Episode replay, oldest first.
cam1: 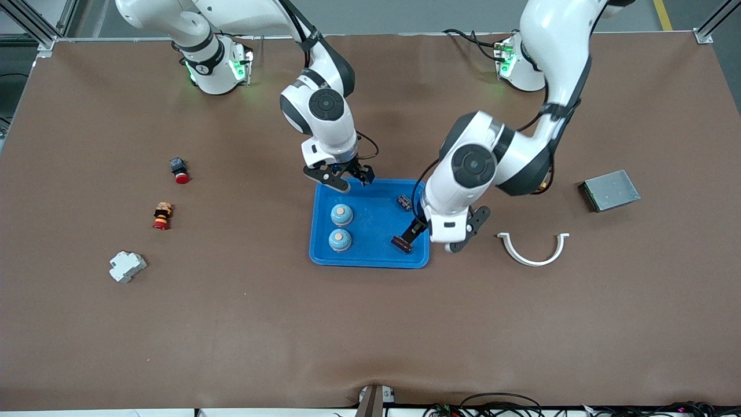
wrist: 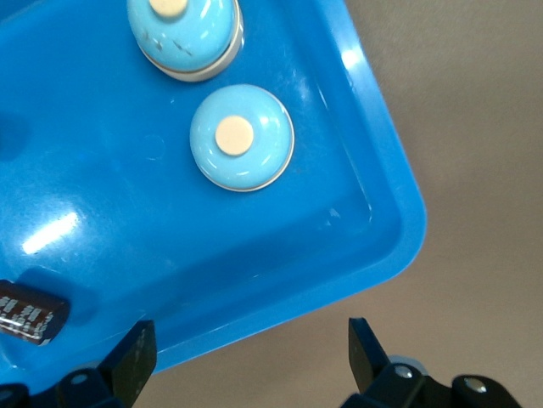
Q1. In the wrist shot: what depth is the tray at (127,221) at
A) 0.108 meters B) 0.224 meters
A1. B

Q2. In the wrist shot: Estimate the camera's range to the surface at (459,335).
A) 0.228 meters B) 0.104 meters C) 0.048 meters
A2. A

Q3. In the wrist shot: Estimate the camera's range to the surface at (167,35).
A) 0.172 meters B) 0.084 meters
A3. A

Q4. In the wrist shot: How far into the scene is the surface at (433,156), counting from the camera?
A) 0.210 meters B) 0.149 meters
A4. A

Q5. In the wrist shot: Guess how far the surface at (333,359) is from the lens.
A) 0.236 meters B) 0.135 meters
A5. A

